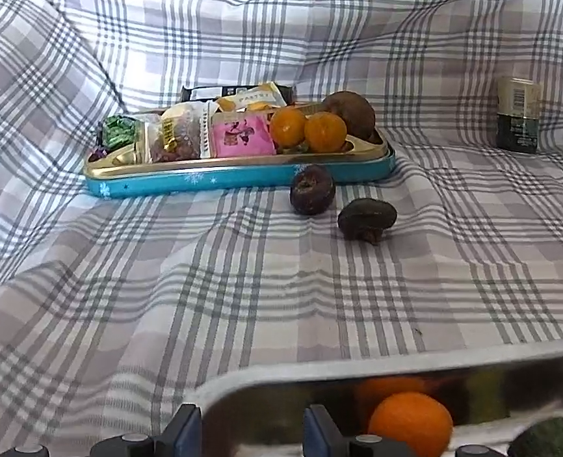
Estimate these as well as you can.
### What's the depth of point (485, 135) in this frame? Answer in m. Digits only.
0.592

### What's the depth to point (56, 12)? Answer in m. Digits only.
0.539

### Can you tell how far point (308, 158) is from the camera? Answer in m. Digits only.
0.432

### Say the depth of point (433, 162). Answer in m. Digits only.
0.494

### What distance separates point (493, 131) from the camera? Answer in m. Digits only.
0.589

### Where along the depth axis is point (458, 413), counting from the camera? Answer in m. Digits only.
0.228

### How far would I have to move to get from point (277, 277) to point (485, 135) in a straight line? Answer in m. Digits only.
0.417

### Depth of point (277, 277) from the viewer? Answer in m. Digits only.
0.317

